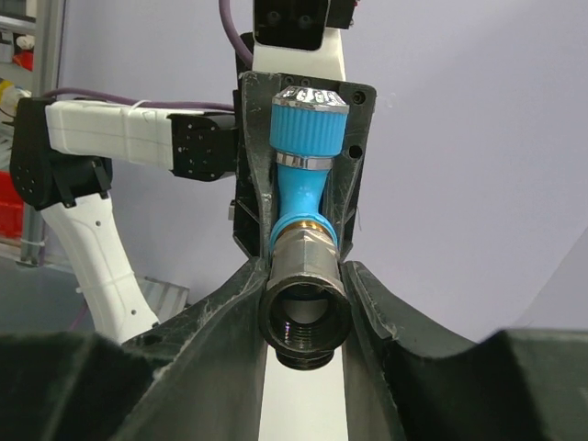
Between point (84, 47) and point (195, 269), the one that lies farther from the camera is point (195, 269).
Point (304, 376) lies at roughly 74.4 centimeters from the camera.
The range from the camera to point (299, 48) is 23.1 centimeters.
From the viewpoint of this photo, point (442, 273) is 82.9 centimeters away.
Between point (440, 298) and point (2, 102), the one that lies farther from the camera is point (2, 102).
